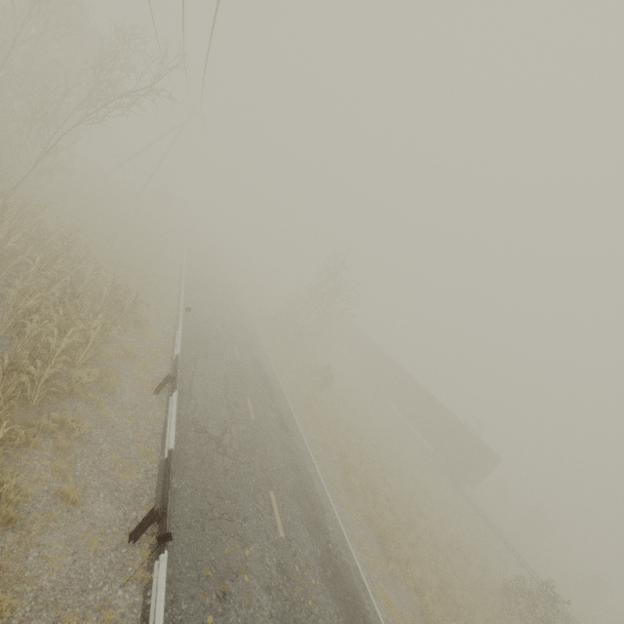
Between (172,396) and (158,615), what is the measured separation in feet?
19.6

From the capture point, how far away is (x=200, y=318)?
1917 centimetres

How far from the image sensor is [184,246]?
1345 inches

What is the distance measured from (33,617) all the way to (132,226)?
82.8 ft

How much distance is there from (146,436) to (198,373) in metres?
4.66

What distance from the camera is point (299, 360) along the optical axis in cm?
2869

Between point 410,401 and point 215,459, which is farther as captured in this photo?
point 410,401

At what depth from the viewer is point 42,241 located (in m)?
12.5

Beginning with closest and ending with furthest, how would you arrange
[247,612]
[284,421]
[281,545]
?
[247,612], [281,545], [284,421]

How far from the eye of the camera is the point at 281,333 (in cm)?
3156

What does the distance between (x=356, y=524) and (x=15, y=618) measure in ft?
37.6

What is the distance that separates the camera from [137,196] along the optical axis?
114 feet

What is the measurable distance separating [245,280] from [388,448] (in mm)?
29913

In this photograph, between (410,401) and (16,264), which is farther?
(410,401)

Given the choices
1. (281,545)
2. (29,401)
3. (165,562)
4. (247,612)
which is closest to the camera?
(165,562)

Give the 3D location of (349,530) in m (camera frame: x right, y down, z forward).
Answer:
(1.48, 8.63, 12.30)

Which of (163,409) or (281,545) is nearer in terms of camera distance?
(281,545)

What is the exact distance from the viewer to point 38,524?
18.4ft
